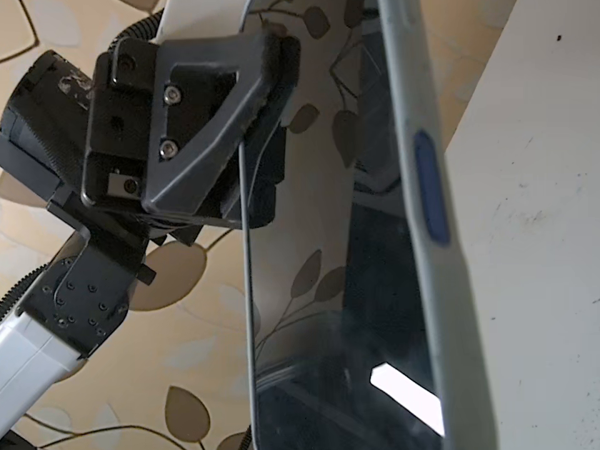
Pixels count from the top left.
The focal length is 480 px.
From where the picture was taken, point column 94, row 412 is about 69.2 cm away.
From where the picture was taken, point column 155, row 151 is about 20.1 cm away.
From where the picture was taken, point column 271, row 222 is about 15.2 cm away.
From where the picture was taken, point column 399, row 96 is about 10.1 cm away.
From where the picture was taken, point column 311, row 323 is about 12.1 cm away.
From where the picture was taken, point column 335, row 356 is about 10.9 cm away.
